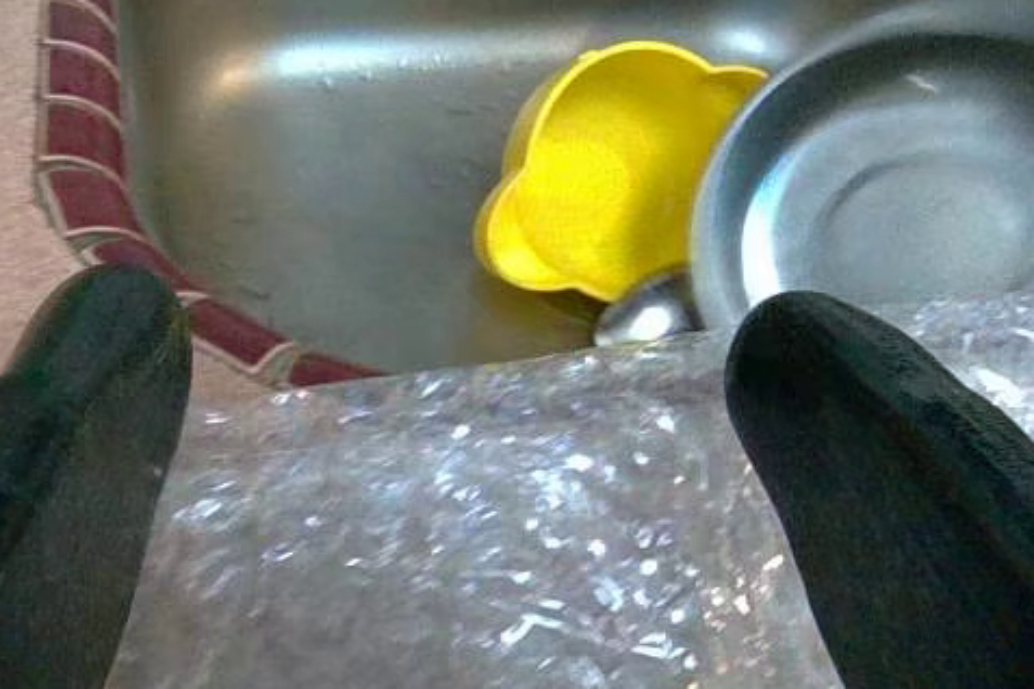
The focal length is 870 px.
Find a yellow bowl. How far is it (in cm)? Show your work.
Location: (586, 211)
Opposite edges: (558, 289), (663, 44)
Size in pixels = √((663 − 558)² + (289 − 44)²) = 267 px
Physical size ≈ 10.7 cm
Depth = focal length × physical size ÷ size in pixels = 870 × 10.7 ÷ 267 = 34.9 cm
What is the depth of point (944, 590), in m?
0.068
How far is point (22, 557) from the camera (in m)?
0.062
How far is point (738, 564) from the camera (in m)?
0.104
